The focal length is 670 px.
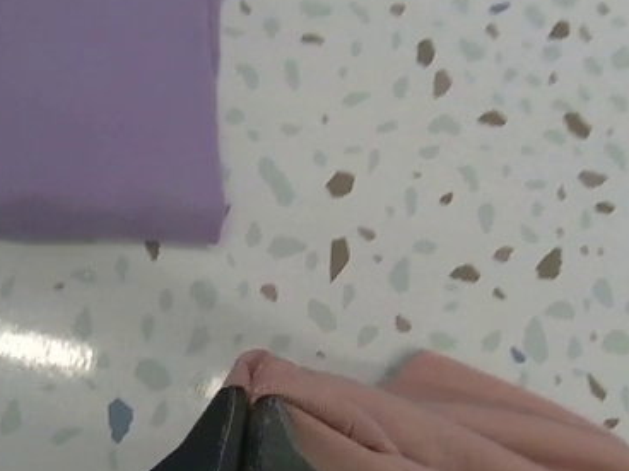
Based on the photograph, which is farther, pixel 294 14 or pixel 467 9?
pixel 467 9

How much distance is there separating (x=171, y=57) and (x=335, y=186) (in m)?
0.116

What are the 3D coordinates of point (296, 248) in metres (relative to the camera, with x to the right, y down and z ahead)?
(-0.010, 0.008, 0.377)

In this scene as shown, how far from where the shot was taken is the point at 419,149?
1.370ft

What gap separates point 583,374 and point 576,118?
171 millimetres

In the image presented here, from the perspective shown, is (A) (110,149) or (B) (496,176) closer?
(A) (110,149)

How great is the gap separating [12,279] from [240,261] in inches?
4.66

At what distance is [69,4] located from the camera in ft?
1.169

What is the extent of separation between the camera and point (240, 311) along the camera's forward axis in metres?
0.358

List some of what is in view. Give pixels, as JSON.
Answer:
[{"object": "pink t-shirt", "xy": [481, 449]}]

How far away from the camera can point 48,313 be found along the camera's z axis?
1.088ft

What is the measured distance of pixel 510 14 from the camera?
0.468 meters

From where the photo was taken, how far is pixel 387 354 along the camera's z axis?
0.371 meters

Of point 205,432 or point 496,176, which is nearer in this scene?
point 205,432

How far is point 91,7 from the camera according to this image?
1.178 ft

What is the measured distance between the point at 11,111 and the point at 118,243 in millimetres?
84

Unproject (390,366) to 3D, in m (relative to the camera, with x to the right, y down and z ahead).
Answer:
(0.042, 0.073, 0.370)

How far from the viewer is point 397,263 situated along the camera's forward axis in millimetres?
390
